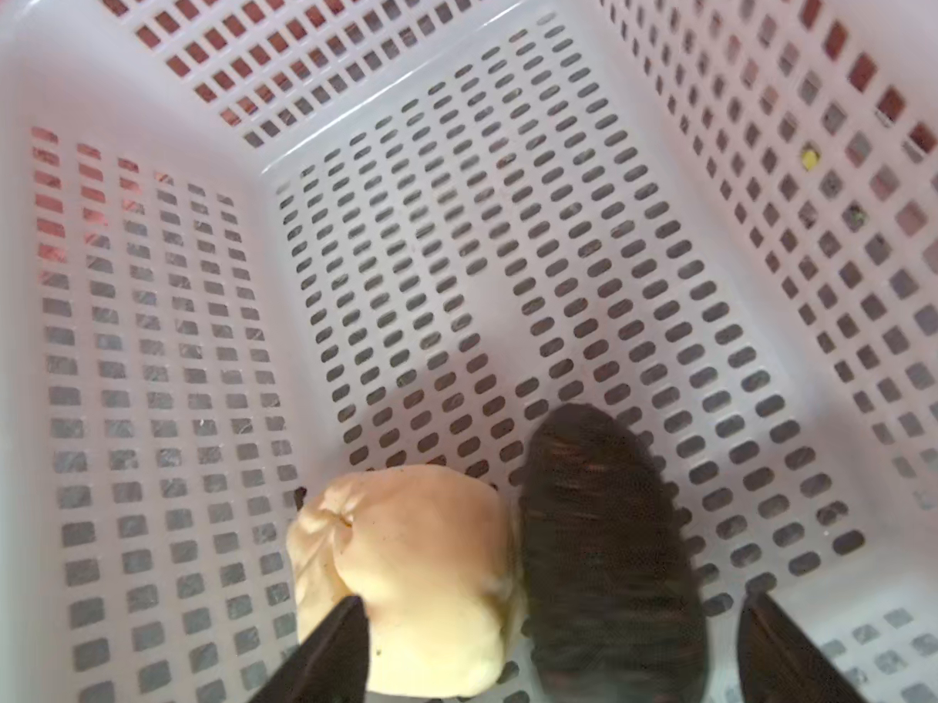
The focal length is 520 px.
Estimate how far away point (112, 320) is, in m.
0.19
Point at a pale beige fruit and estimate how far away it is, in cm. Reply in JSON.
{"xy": [415, 568], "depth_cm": 15.2}
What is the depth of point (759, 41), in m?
0.15
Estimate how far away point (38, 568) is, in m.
0.14
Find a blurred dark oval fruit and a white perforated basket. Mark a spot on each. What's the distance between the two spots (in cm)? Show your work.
Blurred dark oval fruit: at (608, 586), depth ≈ 13.7 cm
White perforated basket: at (375, 40), depth ≈ 25.2 cm
Difference across the image ≈ 21.9 cm
Depth difference = 25.2 - 13.7 = 11.5 cm
Total distance = √(difference across the image² + depth difference²) = √(21.9² + 11.5²) = 24.7 cm
